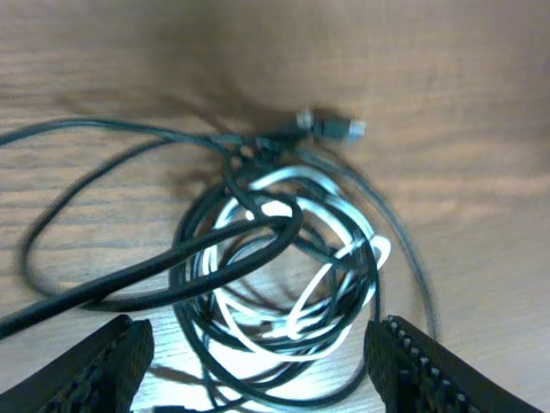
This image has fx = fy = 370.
Question: How much distance lies between the spot at (315, 374) and the spot at (289, 366), point to point? In m, please. Leave out the unit.
Answer: 0.02

Question: Find the distance between the spot at (299, 194) and the camera. In m, please. Leave out the unit.
Answer: 0.23

Question: Along the viewing direction, how far away is the spot at (367, 184)? In m, please. Leave out the unit.
Answer: 0.24

Question: Tell me the distance from the camera to the spot at (232, 65). In m, please. Leave out the unit.
Answer: 0.22

Question: How far is the spot at (315, 374) from me, looking through this camera? In m, please. Leave out the unit.
Answer: 0.24

Question: is the spot at (437, 187) further away than 0.11 m from cam
True or false?
Answer: true

Question: distance between the spot at (367, 184) and the spot at (232, 65)? In m, please. Leave out the unit.
Answer: 0.11

Question: Are the camera and the spot at (289, 366) separated by more than 0.17 m? True or false?
Answer: true

